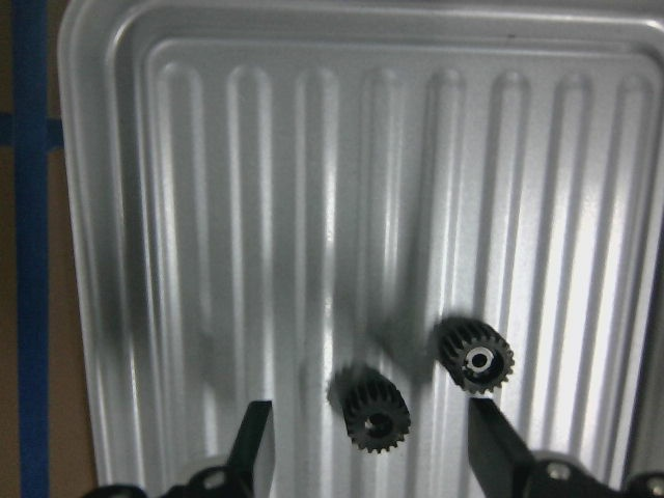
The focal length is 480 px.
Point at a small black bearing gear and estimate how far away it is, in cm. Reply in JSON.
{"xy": [475, 355], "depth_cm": 16.0}
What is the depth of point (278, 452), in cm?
17.1
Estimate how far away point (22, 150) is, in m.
0.15
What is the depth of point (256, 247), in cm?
15.5
